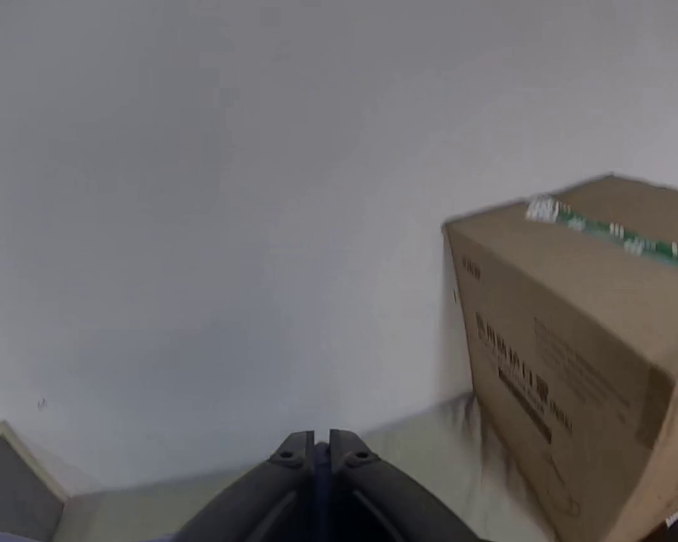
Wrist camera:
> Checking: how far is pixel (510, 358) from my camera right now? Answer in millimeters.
It's about 638 mm away.
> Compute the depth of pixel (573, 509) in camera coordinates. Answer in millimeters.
I'd estimate 439 mm.
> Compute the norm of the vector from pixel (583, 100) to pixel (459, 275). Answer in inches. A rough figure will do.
My estimate is 22 in.
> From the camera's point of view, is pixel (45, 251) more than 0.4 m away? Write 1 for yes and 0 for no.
1
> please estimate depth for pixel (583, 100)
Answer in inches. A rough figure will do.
Somewhere near 28 in.
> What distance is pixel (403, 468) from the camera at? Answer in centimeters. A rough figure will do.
About 79 cm from the camera.
